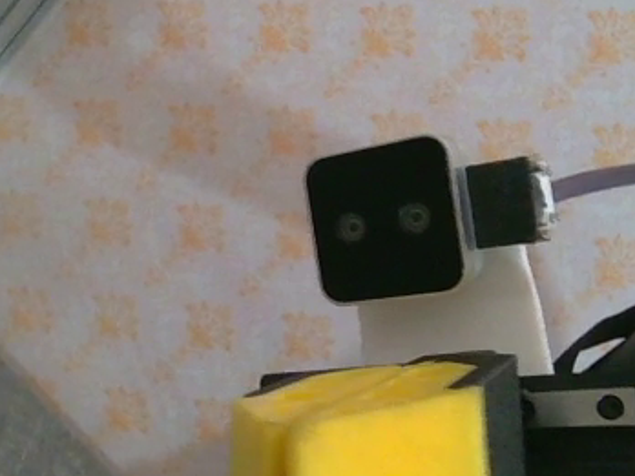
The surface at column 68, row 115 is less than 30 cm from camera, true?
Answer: nope
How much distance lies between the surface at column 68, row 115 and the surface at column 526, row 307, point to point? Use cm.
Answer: 59.2 cm
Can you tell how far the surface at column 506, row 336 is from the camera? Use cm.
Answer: 19.0 cm
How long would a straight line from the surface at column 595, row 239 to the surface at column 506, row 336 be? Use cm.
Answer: 48.0 cm
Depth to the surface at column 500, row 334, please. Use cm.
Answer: 19.0 cm
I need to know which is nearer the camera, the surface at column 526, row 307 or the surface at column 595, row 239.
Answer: the surface at column 526, row 307
